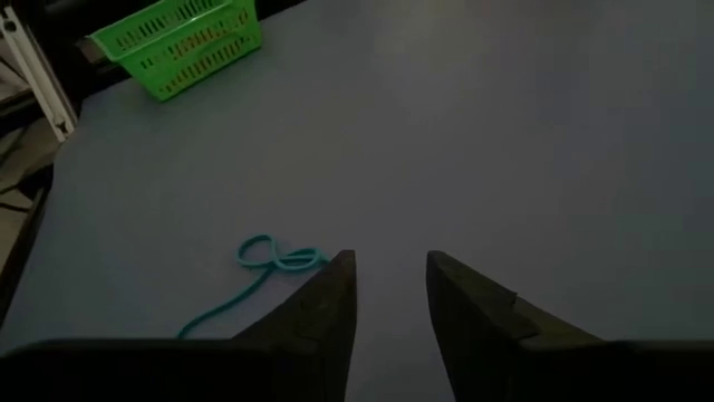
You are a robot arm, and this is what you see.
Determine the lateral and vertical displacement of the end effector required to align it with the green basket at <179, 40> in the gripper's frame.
The gripper should go 18.2 centimeters left and 7.9 centimeters up.
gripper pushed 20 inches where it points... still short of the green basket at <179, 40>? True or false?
False
